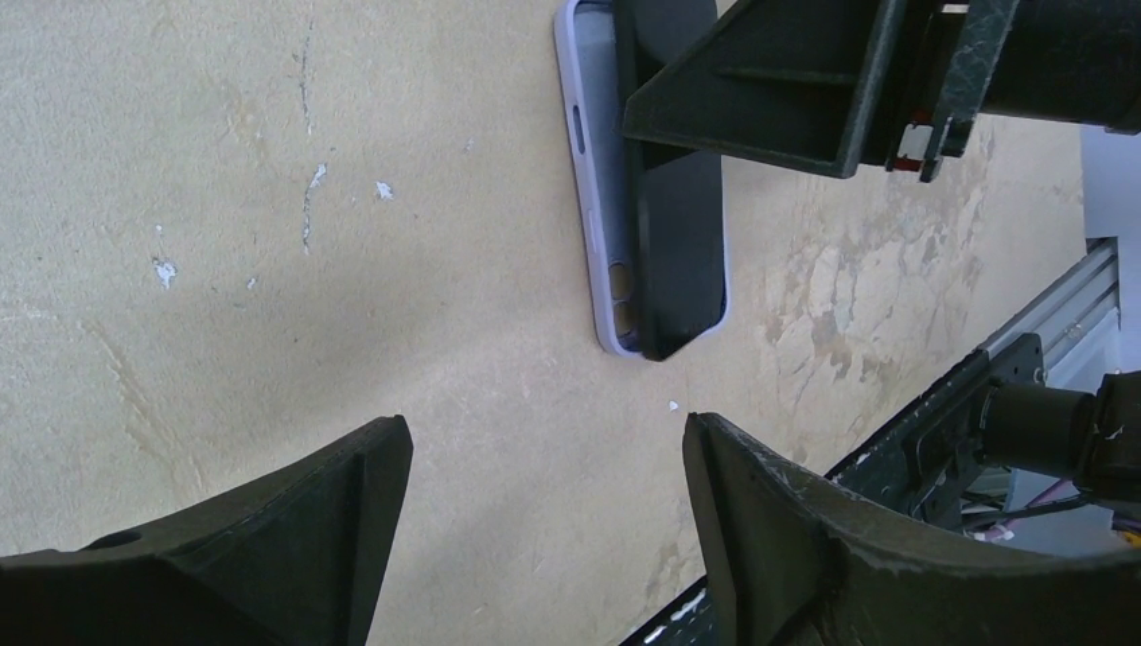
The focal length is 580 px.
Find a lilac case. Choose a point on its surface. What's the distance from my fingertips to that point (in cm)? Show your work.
Where the fingertips would meet: pixel (548, 426), depth: about 14.8 cm
Lilac case: pixel (588, 117), depth: about 23.4 cm
Forward = object depth - fingertip depth = 23.4 - 14.8 = 8.6 cm
Right of the fingertips: about 1.2 cm
Down from the fingertips: about -11.0 cm
Straight-line distance = sqrt(forward^2 + right^2 + down^2) = sqrt(8.6^2 + 1.2^2 + (-11.0)^2) = 14.0 cm
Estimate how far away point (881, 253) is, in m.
0.369
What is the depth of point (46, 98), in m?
0.154
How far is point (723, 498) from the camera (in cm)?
12.6
